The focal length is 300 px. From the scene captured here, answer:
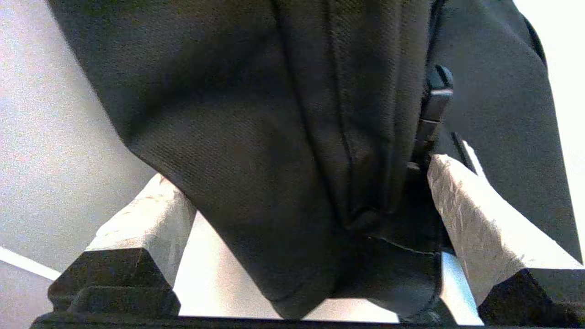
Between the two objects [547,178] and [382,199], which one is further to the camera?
[547,178]

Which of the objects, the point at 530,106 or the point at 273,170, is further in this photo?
the point at 530,106

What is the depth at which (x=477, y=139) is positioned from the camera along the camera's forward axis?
155 mm

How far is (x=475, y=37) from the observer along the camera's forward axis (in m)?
0.174

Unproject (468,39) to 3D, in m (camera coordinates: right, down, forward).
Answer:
(0.103, -0.077, 0.173)

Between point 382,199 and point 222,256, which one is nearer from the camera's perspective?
point 382,199

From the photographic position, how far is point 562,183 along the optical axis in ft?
0.503

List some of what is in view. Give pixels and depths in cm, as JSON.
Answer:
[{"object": "bag", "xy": [274, 137], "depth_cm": 11.5}]

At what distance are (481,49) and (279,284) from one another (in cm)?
17.4

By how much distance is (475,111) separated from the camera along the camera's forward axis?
0.161 metres

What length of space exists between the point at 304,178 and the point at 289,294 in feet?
0.153

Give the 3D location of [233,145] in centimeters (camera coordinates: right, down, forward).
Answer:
(-2.2, -0.8, 10.6)

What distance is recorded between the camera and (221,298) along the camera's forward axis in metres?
0.185

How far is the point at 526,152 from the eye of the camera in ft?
0.516

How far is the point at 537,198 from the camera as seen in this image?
150 mm

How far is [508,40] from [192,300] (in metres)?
0.249

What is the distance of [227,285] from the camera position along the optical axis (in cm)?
18.8

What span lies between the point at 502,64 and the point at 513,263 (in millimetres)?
156
